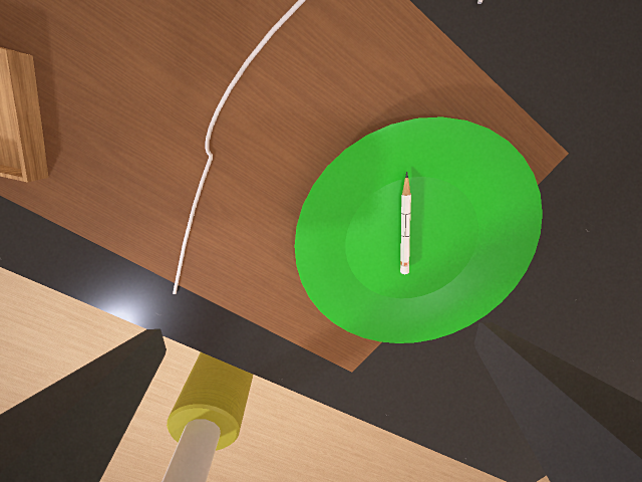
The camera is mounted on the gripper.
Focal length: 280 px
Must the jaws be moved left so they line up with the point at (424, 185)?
no

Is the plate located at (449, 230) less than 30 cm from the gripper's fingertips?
yes

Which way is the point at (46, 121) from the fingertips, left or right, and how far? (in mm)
left 218 mm

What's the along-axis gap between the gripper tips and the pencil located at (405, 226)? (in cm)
~16.0 cm

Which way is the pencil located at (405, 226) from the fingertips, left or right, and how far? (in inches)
right 3.1 in

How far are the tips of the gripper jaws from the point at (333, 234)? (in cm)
~16.8 cm

